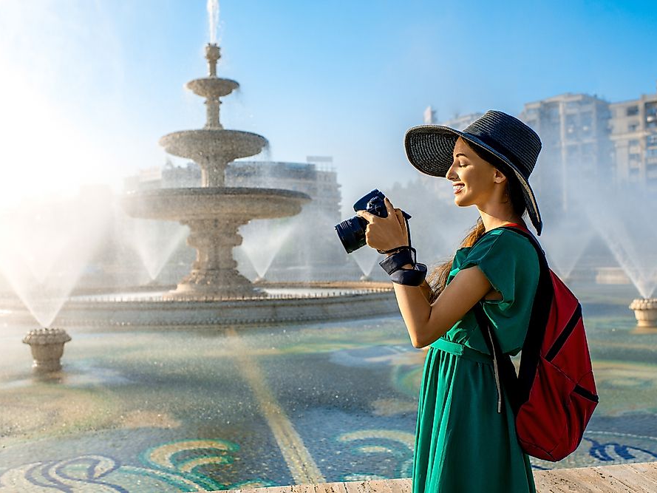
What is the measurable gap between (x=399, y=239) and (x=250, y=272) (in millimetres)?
35529

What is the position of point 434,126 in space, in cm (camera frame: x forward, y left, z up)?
(211, -34, 39)

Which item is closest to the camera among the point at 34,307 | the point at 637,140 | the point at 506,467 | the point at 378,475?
the point at 506,467

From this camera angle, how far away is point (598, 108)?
7425 cm

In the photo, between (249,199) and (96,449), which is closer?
(96,449)

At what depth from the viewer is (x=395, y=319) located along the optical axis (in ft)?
40.4

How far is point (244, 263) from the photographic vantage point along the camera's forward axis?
43710 mm

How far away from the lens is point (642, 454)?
4187 mm

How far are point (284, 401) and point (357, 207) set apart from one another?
162 inches

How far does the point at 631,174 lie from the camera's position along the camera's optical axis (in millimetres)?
71119

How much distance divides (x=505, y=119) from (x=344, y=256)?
48673mm

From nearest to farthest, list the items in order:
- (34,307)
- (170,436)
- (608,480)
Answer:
(608,480), (170,436), (34,307)

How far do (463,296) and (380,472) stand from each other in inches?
96.5

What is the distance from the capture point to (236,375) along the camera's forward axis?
698cm

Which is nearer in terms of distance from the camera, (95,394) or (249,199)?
(95,394)

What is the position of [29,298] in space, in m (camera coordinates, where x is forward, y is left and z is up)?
(14.71, 6.72, -1.18)

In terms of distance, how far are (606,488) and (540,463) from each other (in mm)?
1048

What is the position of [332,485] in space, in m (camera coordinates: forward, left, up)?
(3.17, -0.02, -1.16)

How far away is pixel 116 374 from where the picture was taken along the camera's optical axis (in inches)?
285

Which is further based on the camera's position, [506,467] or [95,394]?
[95,394]

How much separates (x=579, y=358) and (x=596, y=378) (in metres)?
5.39

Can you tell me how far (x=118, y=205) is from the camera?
15058 millimetres

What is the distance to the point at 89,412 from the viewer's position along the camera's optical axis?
5520 mm
